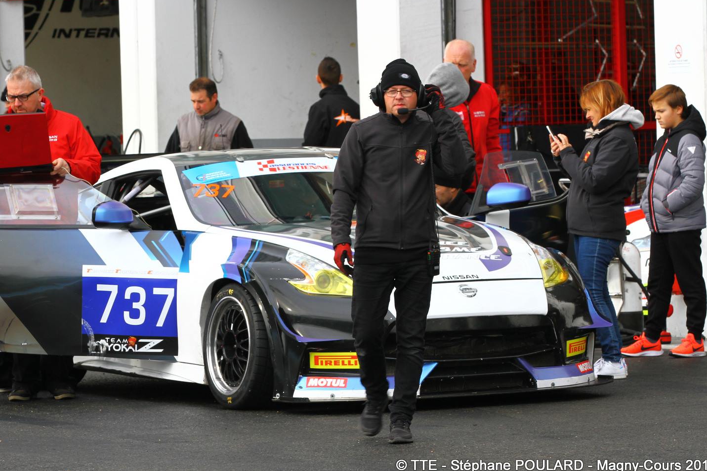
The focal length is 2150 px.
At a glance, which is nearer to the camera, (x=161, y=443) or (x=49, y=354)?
(x=161, y=443)

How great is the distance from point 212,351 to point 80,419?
0.77m

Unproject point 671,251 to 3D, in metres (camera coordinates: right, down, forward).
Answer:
(2.12, 0.11, 14.42)

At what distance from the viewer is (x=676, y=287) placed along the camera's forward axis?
1627 cm

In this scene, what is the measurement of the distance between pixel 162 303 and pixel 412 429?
2.14 metres

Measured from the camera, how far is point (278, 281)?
10619 mm

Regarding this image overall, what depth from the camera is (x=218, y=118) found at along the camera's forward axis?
56.0 ft

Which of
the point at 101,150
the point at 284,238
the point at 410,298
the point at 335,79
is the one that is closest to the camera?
the point at 410,298

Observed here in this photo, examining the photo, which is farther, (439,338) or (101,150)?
(101,150)

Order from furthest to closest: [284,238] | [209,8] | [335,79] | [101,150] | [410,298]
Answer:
[101,150] → [209,8] → [335,79] → [284,238] → [410,298]

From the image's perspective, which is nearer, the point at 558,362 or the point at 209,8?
the point at 558,362

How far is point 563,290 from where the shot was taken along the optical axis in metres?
11.2

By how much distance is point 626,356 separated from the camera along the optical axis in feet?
47.9

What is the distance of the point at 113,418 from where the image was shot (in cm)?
1091

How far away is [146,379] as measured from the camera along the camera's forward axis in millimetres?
13975

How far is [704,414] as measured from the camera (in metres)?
10.3

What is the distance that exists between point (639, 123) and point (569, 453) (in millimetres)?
3939

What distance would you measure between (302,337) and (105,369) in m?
2.32

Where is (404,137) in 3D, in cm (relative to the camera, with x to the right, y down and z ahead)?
(23, -43, 948)

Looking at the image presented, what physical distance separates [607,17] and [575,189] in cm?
1007

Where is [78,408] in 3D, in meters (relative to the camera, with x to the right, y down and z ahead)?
(-1.49, 0.94, 11.63)

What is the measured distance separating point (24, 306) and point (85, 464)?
325 cm

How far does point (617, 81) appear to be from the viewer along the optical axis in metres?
22.5
